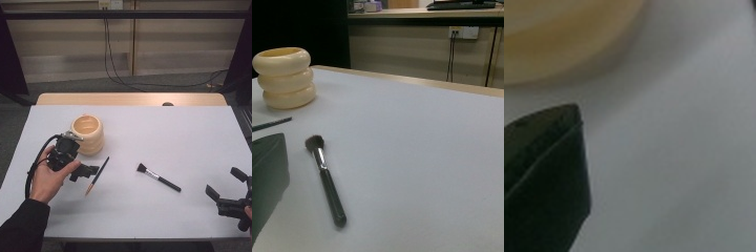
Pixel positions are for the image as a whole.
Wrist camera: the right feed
shallower of the spot at (x=548, y=137) and the spot at (x=725, y=234) = the spot at (x=548, y=137)
depth to the spot at (x=521, y=180) = 0.079 m
Distance (the spot at (x=704, y=207), the spot at (x=521, y=180)) = 0.099 m
dist the spot at (x=725, y=234) to the spot at (x=725, y=146) = 0.030 m
the spot at (x=600, y=75) camera depth = 0.184 m
the spot at (x=725, y=146) observed depth = 0.172 m
